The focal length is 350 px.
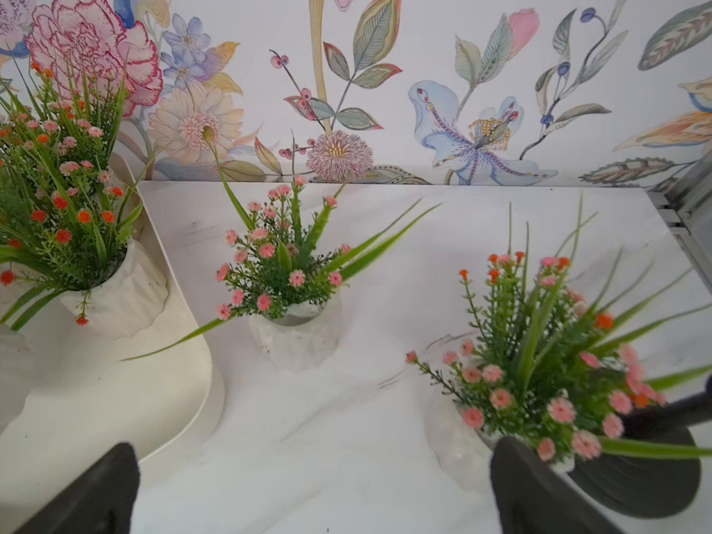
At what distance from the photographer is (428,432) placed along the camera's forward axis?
32.6 cm

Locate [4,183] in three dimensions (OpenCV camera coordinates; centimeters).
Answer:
(-26.0, -5.8, 22.7)

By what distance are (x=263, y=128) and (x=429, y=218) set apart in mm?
239

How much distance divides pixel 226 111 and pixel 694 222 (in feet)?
2.035

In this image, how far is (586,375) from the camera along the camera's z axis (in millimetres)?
215

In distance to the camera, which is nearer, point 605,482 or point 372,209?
point 605,482

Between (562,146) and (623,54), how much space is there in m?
0.103

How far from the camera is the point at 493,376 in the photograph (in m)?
0.201

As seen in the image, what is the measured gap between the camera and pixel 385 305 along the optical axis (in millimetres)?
402

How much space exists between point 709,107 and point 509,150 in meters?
0.203

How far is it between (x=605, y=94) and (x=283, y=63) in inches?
14.19

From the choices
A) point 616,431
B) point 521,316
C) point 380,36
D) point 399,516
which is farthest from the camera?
point 380,36

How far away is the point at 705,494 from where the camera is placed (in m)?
0.330

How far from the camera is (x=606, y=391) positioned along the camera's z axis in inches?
8.02

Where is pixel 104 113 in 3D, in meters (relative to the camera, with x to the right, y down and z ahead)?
(-0.277, -0.157, 0.351)

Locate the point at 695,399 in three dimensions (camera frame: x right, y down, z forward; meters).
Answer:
(0.223, 0.083, 0.269)

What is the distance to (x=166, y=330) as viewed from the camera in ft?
1.176

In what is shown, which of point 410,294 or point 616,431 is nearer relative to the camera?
point 616,431

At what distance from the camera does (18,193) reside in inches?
9.39

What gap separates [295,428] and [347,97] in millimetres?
340

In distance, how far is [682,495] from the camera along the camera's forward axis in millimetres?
313

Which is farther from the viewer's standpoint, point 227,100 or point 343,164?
point 343,164

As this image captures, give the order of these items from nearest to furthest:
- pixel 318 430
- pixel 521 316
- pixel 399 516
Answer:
pixel 521 316
pixel 399 516
pixel 318 430
